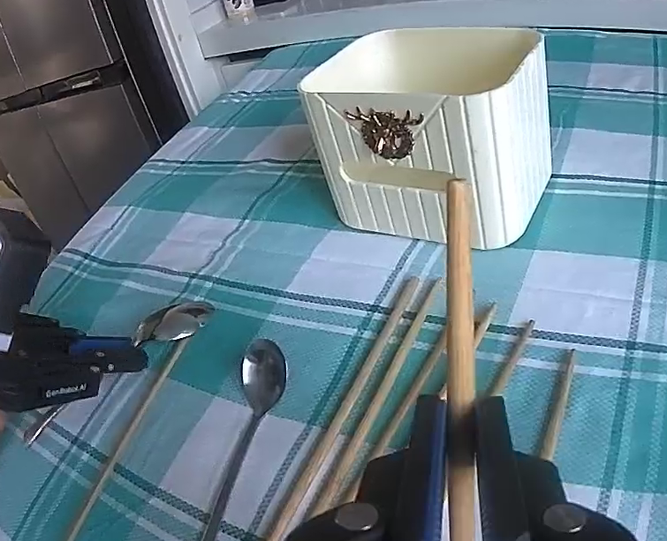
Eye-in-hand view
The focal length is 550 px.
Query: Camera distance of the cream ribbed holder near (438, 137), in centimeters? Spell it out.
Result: Thirty-four centimetres
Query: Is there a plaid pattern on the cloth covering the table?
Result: Yes, the cloth has a plaid pattern.
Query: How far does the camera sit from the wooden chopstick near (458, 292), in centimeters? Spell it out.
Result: Fourteen centimetres
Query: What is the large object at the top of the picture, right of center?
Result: It is a cream-colored ribbed plastic container with a dark metallic ornament on its front.
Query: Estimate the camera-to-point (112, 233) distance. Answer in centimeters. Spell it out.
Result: Fifty-eight centimetres
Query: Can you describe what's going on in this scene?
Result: A gripper in the foreground holds a wooden stick upright in front of a cream container on a table with a teal and white checked cloth. More wooden sticks and some metal spoons lie on the cloth, and part of another black gripper shows at the left edge. A dark metallic appliance or cabinet stands in the background at the upper left.
